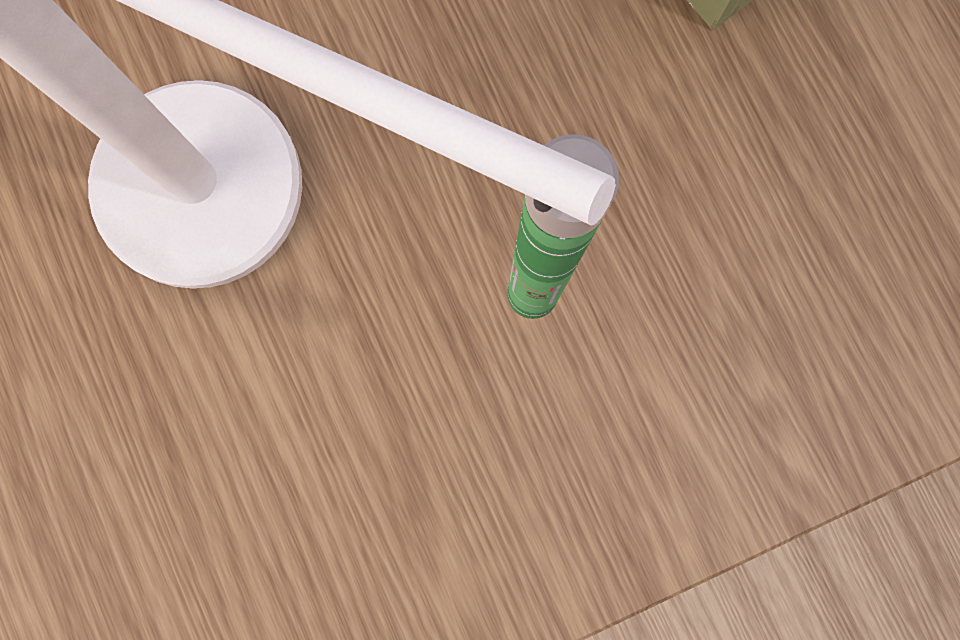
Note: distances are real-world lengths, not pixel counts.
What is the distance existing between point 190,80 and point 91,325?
0.442 ft

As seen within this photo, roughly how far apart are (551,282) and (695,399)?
0.28 m

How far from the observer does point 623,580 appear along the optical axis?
453 mm

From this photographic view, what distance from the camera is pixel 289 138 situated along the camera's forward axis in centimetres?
46.9

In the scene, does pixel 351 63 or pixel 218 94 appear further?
pixel 218 94

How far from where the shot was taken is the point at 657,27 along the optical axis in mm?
489

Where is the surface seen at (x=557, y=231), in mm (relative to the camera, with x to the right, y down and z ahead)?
(13, -14, 154)

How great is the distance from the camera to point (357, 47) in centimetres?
48.8

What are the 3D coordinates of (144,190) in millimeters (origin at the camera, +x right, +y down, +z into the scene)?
(-165, -64, 463)

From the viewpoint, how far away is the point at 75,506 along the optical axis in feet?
1.50

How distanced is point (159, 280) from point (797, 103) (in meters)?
0.33

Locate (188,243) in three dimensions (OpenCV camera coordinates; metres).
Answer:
(-0.142, -0.037, 0.460)

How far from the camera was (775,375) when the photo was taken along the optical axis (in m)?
0.47

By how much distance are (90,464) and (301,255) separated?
0.14 meters

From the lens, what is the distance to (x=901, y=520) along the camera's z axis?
54.32 inches

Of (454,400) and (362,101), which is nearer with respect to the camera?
(362,101)

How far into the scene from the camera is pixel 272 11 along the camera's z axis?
0.49 m

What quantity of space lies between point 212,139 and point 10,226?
0.11m

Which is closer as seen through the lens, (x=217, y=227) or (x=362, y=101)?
(x=362, y=101)

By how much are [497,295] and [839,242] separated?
17.4cm

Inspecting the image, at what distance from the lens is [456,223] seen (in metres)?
0.47
